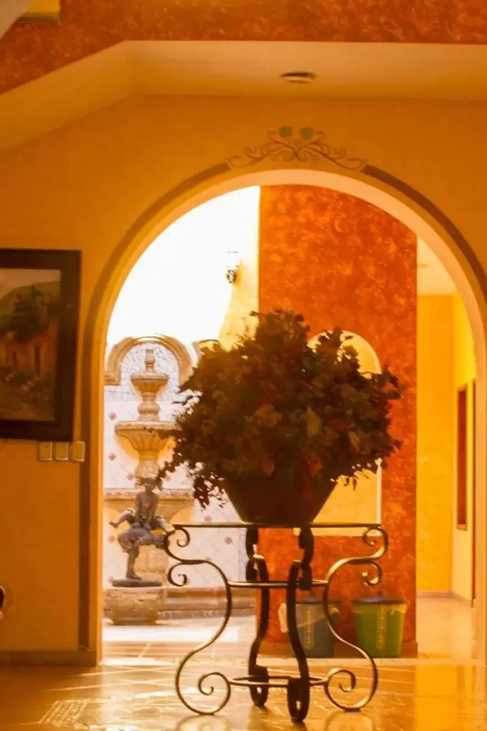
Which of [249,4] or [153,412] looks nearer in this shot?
[249,4]

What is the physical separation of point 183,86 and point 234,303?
768cm

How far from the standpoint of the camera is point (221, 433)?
634 centimetres

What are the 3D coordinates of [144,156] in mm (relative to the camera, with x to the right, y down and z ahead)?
(-566, -1204, 9075)

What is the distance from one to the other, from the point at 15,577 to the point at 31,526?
0.30m

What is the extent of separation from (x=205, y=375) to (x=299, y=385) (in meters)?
0.39

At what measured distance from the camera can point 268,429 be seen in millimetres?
6284

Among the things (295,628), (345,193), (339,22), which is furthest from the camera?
(345,193)

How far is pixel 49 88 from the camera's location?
826 centimetres

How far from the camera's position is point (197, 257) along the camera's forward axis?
17.0 meters

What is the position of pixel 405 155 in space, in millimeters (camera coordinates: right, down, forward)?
(942, -1223, 9156)

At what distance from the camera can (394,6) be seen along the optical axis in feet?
26.5

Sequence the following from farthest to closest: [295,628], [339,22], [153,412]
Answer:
[153,412], [339,22], [295,628]

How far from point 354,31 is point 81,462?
9.29 ft

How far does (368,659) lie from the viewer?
7.42 metres

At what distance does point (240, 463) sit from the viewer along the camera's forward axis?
6252 mm

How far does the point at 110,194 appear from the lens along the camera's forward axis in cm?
903

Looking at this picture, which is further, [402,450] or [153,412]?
[153,412]

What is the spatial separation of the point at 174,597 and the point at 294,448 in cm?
905

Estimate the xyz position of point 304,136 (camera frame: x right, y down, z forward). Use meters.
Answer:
(0.35, -1.33, 9.15)

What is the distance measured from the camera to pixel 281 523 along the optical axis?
253 inches

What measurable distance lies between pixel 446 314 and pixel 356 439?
44.1 feet

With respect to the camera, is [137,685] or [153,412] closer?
[137,685]
